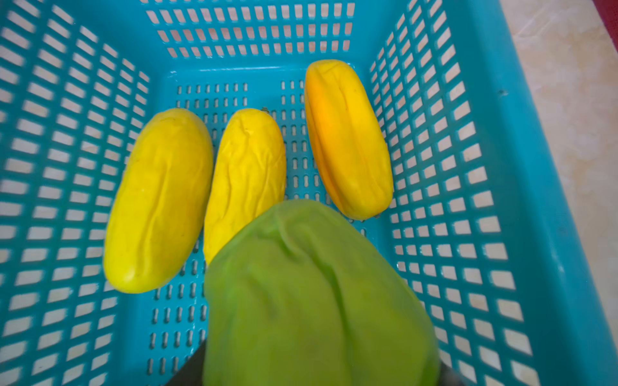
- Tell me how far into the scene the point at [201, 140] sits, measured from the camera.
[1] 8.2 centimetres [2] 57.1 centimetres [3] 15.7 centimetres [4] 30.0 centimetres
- [3] 15.7 centimetres
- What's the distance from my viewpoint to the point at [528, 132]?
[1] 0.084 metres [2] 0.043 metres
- [1] 0.084 metres
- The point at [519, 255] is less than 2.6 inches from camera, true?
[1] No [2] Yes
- [1] No
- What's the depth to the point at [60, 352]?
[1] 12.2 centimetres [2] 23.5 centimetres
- [1] 12.2 centimetres
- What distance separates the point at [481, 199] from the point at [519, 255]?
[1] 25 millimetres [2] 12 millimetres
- [1] 25 millimetres
